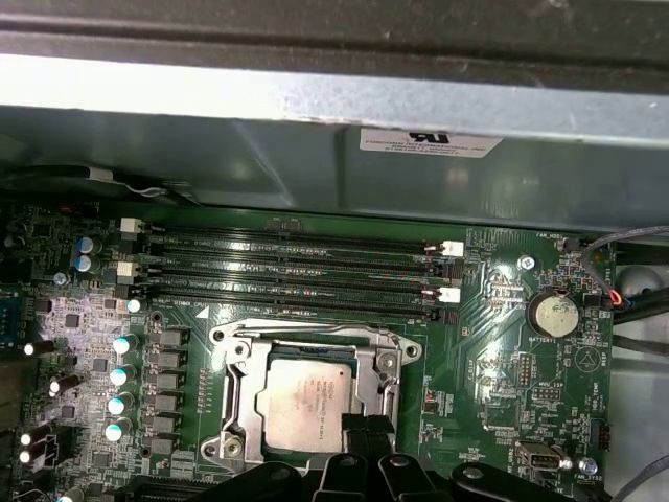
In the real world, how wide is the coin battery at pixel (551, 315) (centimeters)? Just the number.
2.3
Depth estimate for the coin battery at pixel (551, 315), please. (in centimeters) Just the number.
19.3
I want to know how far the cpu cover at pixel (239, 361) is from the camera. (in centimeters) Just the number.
19.7
